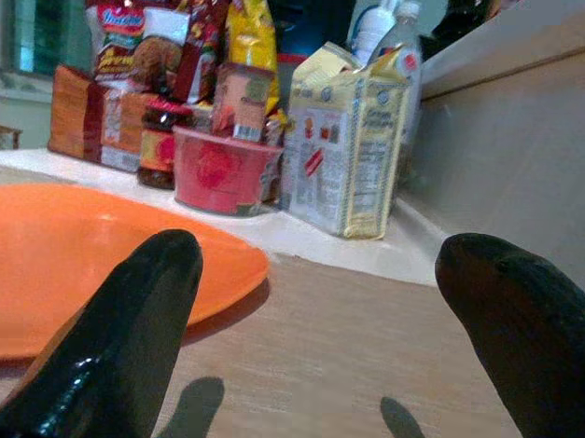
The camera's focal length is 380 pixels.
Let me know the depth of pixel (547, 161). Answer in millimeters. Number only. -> 263
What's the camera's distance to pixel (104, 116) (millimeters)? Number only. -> 520
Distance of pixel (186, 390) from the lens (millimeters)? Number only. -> 147
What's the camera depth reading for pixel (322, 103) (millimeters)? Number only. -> 431
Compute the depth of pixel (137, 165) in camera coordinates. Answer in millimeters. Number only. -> 533
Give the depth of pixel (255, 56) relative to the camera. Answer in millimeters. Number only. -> 501
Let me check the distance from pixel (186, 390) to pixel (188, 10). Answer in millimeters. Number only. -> 493
